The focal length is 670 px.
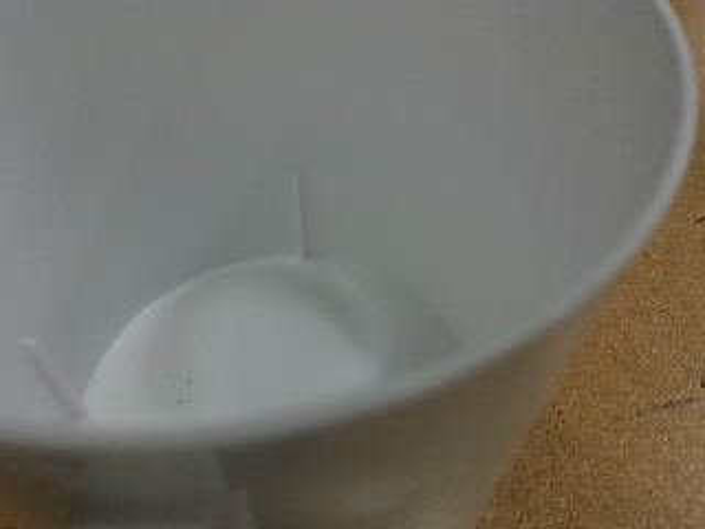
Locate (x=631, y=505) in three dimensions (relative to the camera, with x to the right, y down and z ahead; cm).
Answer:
(10.4, 9.4, 26.4)

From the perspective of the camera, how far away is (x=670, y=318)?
1.067 ft

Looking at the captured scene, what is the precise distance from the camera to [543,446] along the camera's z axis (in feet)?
0.921

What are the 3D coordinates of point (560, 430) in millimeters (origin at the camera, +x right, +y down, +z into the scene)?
(83, 70, 286)

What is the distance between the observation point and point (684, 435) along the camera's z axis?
28.4 cm

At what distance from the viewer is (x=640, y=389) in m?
0.299

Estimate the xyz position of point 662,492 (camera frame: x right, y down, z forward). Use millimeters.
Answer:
(117, 90, 267)

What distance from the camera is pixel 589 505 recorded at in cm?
26.4

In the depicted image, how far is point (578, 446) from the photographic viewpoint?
0.281 meters

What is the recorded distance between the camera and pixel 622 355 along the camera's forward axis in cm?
31.1

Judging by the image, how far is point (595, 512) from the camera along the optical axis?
10.31 inches

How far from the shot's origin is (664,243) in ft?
1.175
